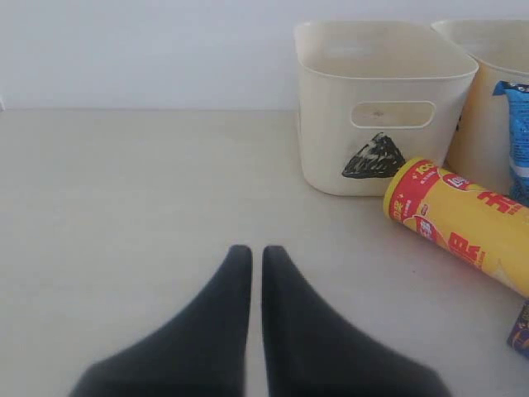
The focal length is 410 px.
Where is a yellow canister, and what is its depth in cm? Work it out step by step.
Position in the image: (463, 224)
Endpoints: (451, 253), (488, 191)
Size in the image = sqrt((488 - 451)^2 + (253 - 191)^2) = 72 px
Physical size ≈ 6.2 cm
Depth = focal length * physical size / size in the image = 410 * 6.2 / 72 = 35.3 cm
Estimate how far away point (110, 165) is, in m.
0.54
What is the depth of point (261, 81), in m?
0.66
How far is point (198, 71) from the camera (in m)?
0.65
